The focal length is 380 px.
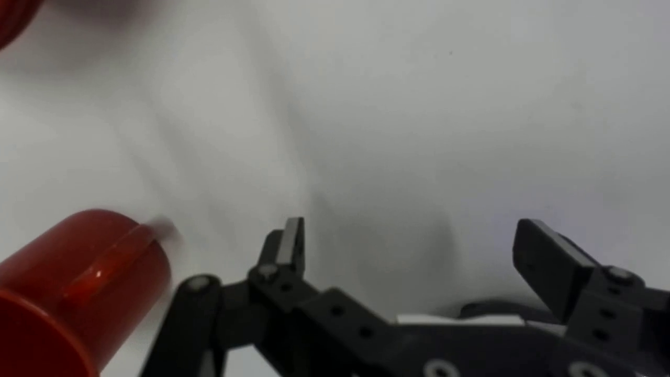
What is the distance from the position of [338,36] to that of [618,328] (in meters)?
0.154

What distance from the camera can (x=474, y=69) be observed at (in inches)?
6.97

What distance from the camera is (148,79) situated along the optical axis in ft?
0.691

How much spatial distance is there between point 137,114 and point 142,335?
0.199 meters

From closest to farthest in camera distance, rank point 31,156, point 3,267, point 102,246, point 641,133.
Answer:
point 641,133
point 3,267
point 102,246
point 31,156

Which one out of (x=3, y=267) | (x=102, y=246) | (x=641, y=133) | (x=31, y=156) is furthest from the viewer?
(x=31, y=156)

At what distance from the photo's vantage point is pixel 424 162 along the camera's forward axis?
203mm

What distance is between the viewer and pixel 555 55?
6.63 inches

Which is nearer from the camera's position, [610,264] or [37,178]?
[610,264]

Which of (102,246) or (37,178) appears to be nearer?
(102,246)

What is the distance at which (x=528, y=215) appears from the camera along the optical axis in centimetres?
20.6

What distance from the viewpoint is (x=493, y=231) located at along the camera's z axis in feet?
0.701

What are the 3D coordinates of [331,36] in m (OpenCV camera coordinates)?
(-0.003, -0.073, 0.182)

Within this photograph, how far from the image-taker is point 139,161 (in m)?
0.238

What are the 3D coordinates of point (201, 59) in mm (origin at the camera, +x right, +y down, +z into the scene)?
(-71, -68, 199)

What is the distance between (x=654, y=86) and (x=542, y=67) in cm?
4.8

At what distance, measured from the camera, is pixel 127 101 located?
0.719 ft

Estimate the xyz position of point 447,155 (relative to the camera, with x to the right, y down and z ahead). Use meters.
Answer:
(0.057, -0.018, 0.198)

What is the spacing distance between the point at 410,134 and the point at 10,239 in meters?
0.314

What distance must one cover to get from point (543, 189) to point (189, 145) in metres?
0.197

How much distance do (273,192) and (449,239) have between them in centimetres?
10.7

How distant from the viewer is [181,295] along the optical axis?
10.3 centimetres

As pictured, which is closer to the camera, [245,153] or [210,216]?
[245,153]
